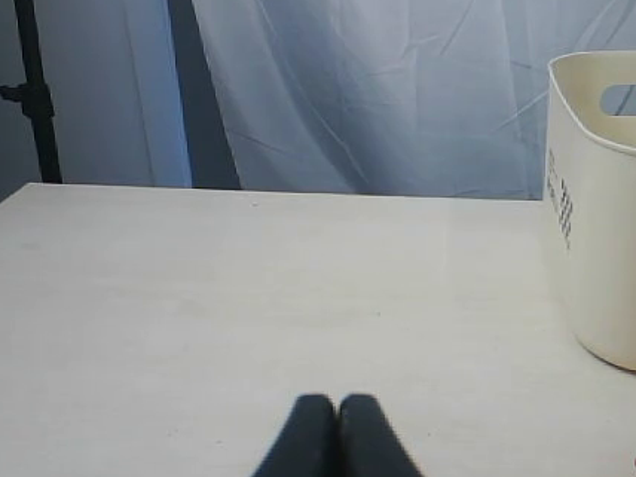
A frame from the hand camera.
> The dark stand pole or the point at (66, 338): which one is farther away from the camera?
The dark stand pole
